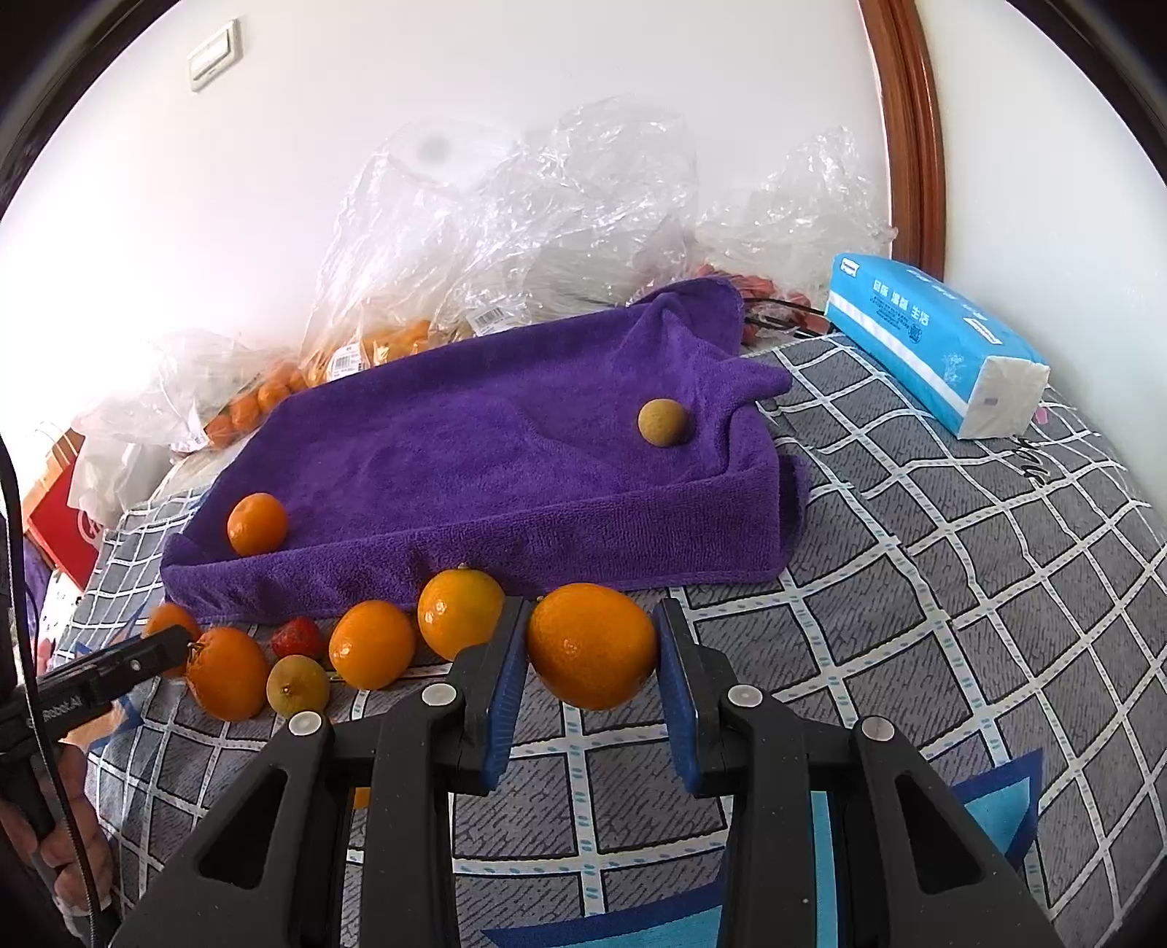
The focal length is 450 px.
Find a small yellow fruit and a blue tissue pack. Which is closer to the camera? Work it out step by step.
Small yellow fruit: pixel (662, 419), depth ≈ 21.6 cm
Blue tissue pack: pixel (958, 347), depth ≈ 16.7 cm
Comparison: 16.7 < 21.6
Answer: blue tissue pack
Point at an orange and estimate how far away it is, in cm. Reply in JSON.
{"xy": [589, 639], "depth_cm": 9.8}
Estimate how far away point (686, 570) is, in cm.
15.7
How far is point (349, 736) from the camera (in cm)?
6.4
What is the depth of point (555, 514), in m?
0.154
